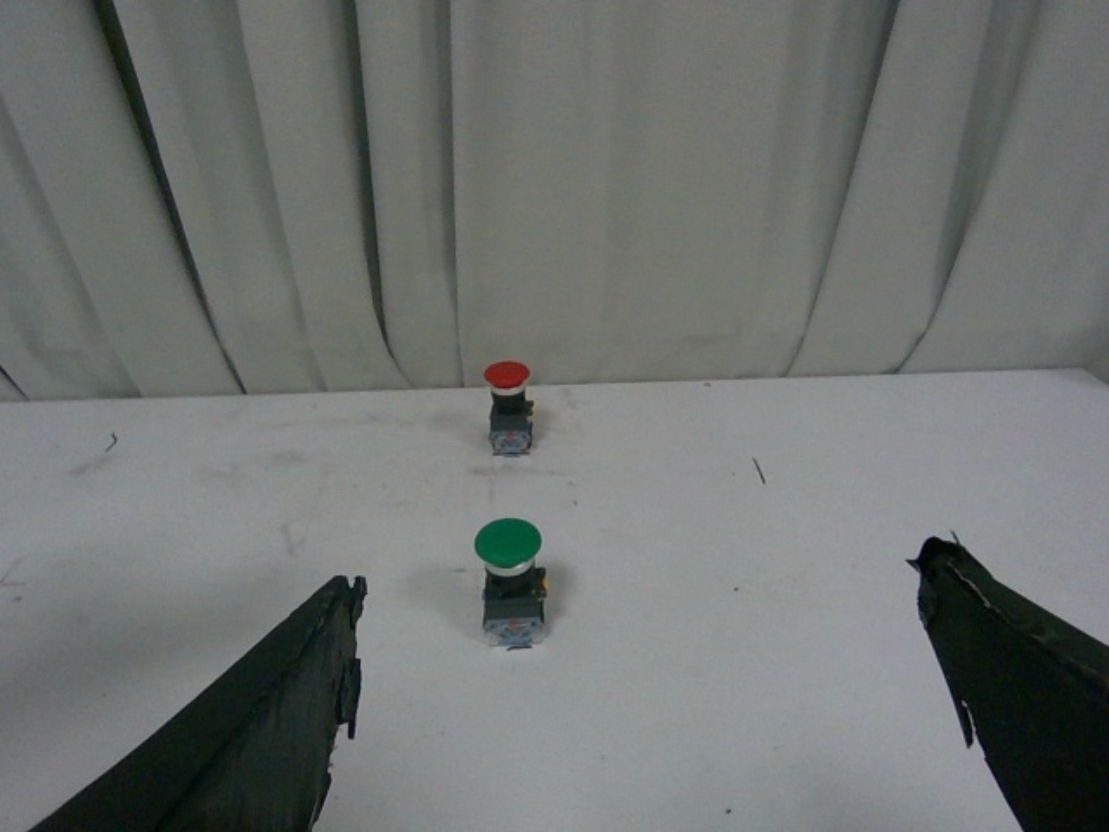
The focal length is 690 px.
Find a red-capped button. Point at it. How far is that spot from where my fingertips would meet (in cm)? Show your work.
Where the fingertips would meet: pixel (610, 579), depth ~ 10.0 cm
Red-capped button: pixel (506, 373), depth ~ 57.8 cm
Ahead = object depth - fingertip depth = 57.8 - 10.0 = 47.8 cm
Right of the fingertips ~ -4.9 cm
Down from the fingertips ~ -6.5 cm
Total distance = sqrt(ahead**2 + right**2 + down**2) = sqrt(47.8**2 + (-4.9)**2 + (-6.5)**2) = 48.5 cm
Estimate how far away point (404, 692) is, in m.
0.399
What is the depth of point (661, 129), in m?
0.556
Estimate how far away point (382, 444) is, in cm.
62.7
